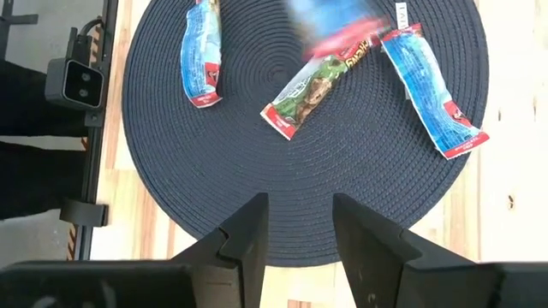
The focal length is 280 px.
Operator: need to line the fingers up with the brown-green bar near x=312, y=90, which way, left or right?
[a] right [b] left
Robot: [a] right
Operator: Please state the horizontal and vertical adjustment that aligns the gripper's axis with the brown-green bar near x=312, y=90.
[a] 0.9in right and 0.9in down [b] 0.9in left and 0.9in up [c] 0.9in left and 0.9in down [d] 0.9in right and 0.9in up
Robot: [d] 0.9in right and 0.9in up
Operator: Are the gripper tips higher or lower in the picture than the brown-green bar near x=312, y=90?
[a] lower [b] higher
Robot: [a] lower
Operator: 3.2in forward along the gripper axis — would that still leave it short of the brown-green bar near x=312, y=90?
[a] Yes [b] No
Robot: [a] Yes
